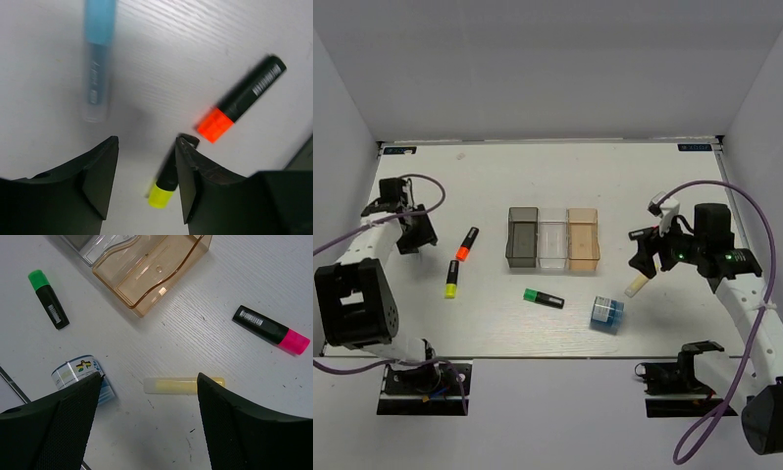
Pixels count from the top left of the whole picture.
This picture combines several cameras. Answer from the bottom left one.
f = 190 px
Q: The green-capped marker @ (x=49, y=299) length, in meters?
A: Probably 0.108 meters.
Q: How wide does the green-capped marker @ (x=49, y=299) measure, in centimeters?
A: I'd put it at 2.8 centimeters.
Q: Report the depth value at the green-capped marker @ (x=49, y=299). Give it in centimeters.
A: 31.2 centimeters from the camera.
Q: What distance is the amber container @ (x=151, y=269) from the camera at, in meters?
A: About 0.307 meters.
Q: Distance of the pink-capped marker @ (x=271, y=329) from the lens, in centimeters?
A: The depth is 26.4 centimeters.
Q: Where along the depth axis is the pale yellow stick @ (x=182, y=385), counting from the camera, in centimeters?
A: Approximately 28.5 centimeters.
